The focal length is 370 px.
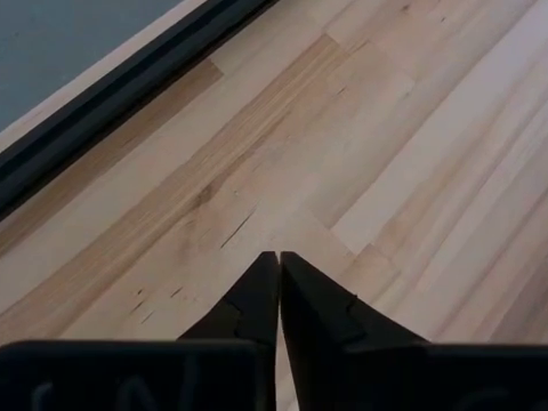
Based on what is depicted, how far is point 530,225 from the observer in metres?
0.254

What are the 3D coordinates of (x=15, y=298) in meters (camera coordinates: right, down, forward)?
(-0.135, 0.049, 0.182)

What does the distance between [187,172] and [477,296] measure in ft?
0.632

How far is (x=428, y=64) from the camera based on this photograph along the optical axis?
271 millimetres

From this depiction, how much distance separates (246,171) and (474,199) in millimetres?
152

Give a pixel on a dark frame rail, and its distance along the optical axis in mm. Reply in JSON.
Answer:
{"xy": [54, 148], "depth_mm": 190}

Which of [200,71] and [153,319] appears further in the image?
[200,71]

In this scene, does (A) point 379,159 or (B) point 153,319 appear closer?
(B) point 153,319

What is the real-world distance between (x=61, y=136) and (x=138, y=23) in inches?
3.50

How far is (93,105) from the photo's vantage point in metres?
0.200

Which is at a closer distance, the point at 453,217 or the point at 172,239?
the point at 172,239

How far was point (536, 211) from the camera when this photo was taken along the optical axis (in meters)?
0.258

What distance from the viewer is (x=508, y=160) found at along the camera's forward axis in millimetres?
264

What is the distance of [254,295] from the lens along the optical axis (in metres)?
0.076

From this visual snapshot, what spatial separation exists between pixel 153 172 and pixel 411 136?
0.169 metres

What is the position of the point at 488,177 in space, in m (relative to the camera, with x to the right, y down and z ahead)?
(0.143, -0.019, 0.257)

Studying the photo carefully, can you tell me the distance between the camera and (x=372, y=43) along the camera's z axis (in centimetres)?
26.7

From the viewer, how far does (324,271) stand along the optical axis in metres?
0.219
